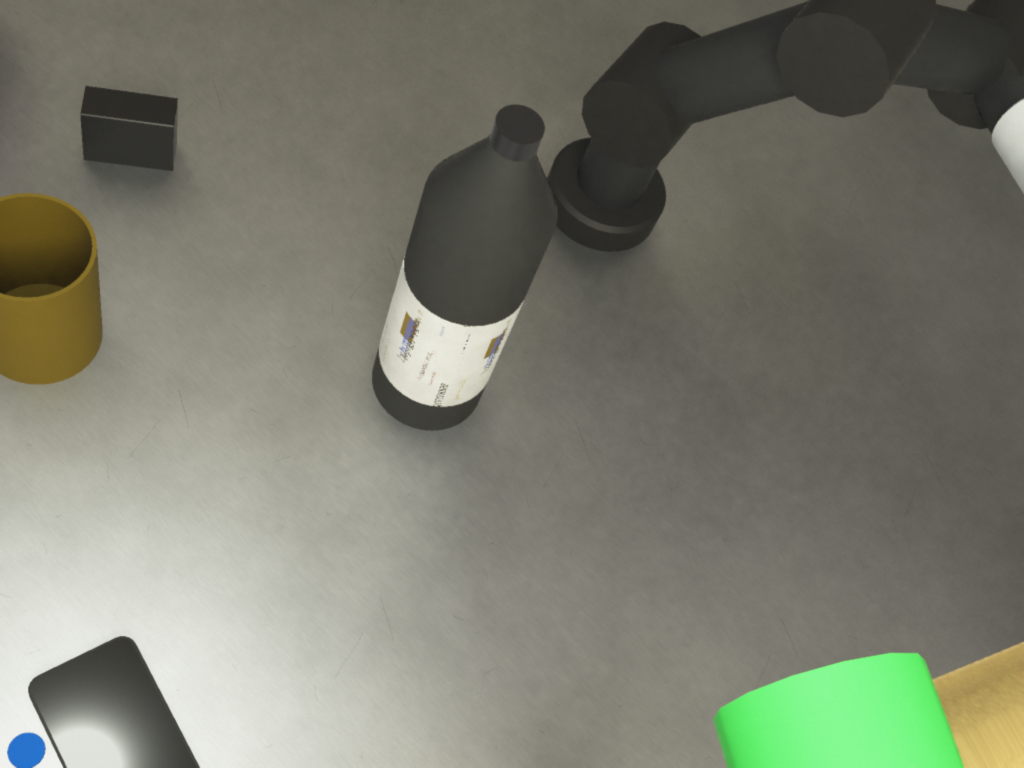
**Question:** Could you estimate how far the point at (456,283) is from the camera, in centimetres? A rough figure will do.
**Answer:** 84 centimeters

**Question:** Depth check: which is nearer the camera, the coin at (26,750) or the box at (129,128)?
**Answer:** the coin

**Question:** How much more distant than the bottle at (465,274) is the point at (971,371), in centimetres? A rough figure will do.
**Answer:** 34 centimeters

**Question:** what is distance of the point at (530,155) to the camera
Answer in centimetres. A rough figure will do.
**Answer:** 77 centimeters

**Question:** Tell me the distance from the camera to the point at (500,434). Answer in centimetres. A rough figure will do.
**Answer:** 102 centimeters

**Question:** Report the depth value at the point at (111,64). Answer in centimetres. A rough figure will do.
**Answer:** 111 centimeters

**Question:** I'd like the distance from the camera to the point at (194,376). Answer in centimetres. A rough figure will do.
**Answer:** 98 centimeters

